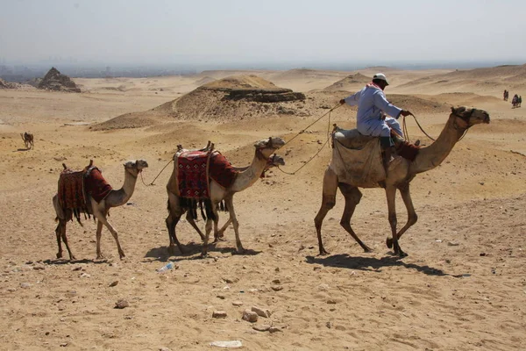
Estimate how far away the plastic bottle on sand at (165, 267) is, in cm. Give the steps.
Edge pixels: (158, 269), (174, 265)
Actual size ≈ 26.6 cm
Size in pixels = √((174 − 158)² + (269 − 265)²) = 16 px
Focal length ≈ 560 px
Distance = focal length × actual size ÷ size in pixels = 560 × 26.6 ÷ 16 = 931.0 cm
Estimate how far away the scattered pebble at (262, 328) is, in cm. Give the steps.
Edge pixels: (252, 327), (271, 328)
Actual size ≈ 20.4 cm
Size in pixels = √((271 − 252)² + (328 − 327)²) = 19 px
Distance = focal length × actual size ÷ size in pixels = 560 × 20.4 ÷ 19 = 601.3 cm
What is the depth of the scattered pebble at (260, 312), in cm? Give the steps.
Edge pixels: (250, 309), (271, 314)
Actual size ≈ 23.4 cm
Size in pixels = √((271 − 250)² + (314 − 309)²) = 22 px
Distance = focal length × actual size ÷ size in pixels = 560 × 23.4 ÷ 22 = 595.6 cm
